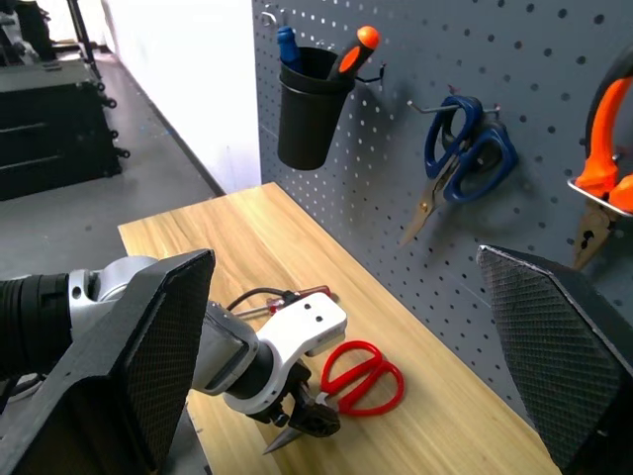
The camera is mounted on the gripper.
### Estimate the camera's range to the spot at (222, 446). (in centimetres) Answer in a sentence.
Measured from the camera, the spot at (222, 446) is 36.6 centimetres away.

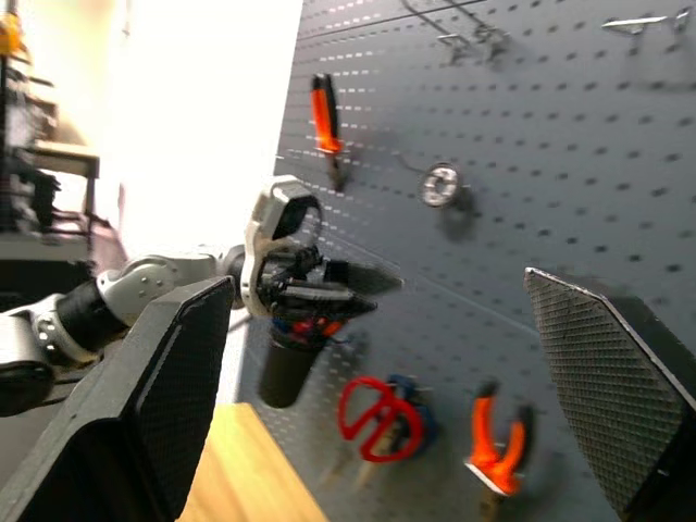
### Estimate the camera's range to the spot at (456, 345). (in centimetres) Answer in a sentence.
Measured from the camera, the spot at (456, 345) is 42.7 centimetres away.

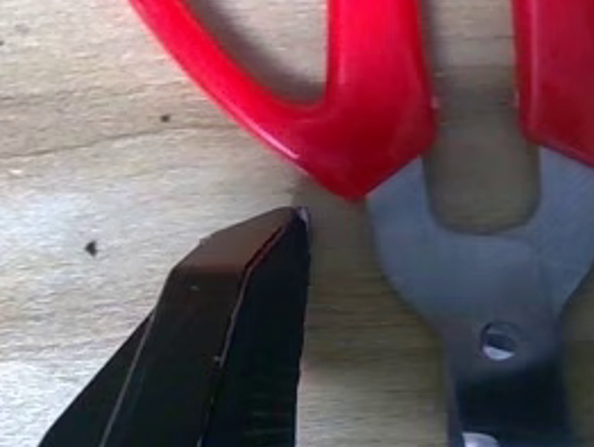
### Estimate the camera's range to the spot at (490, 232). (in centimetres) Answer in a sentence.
Measured from the camera, the spot at (490, 232) is 10.4 centimetres away.

